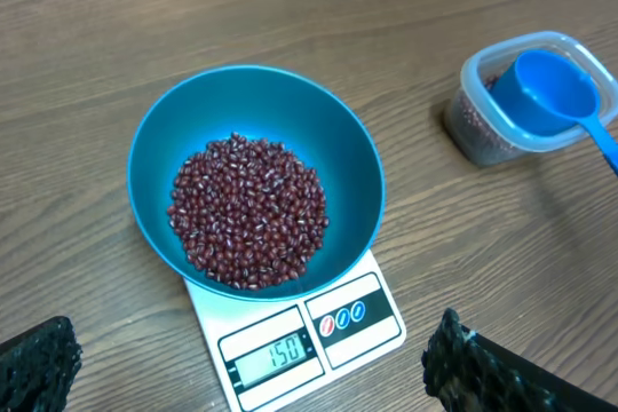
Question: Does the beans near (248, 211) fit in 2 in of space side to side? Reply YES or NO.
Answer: NO

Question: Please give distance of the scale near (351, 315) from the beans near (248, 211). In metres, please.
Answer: About 0.118 m

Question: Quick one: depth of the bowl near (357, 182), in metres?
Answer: About 0.272 m

